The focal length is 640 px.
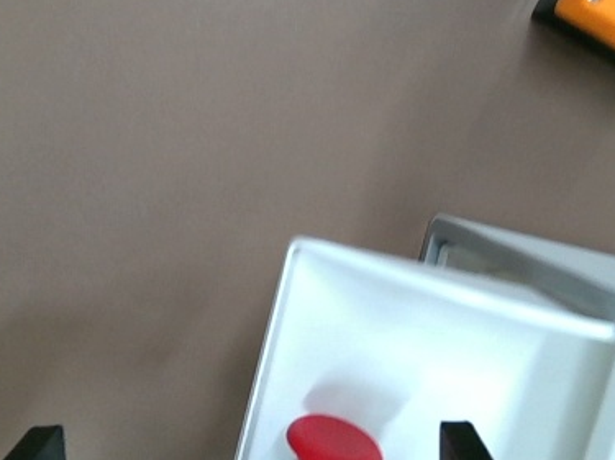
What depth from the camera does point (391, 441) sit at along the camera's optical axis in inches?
10.61

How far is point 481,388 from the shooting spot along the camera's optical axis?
0.27 metres

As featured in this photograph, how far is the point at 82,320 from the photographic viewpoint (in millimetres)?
401

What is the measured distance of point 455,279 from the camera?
232mm

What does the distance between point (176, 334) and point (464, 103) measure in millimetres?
234

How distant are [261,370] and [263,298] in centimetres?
15.9

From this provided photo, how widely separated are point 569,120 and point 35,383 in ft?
1.25

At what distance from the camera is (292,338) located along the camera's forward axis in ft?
0.83

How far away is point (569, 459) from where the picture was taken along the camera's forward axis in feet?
0.78

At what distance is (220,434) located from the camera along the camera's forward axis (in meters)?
0.42

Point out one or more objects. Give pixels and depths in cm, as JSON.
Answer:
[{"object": "red cap", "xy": [333, 449], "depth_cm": 24.1}]

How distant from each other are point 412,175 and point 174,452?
240 mm

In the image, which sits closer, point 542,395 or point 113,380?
point 542,395

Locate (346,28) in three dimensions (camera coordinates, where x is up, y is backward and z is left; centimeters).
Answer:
(12.2, -38.1, -2.4)

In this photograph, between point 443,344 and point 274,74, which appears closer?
point 443,344

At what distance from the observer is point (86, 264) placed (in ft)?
1.29

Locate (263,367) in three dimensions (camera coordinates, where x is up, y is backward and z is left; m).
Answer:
(-0.054, -0.252, 0.018)

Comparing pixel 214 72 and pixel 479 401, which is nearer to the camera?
pixel 479 401
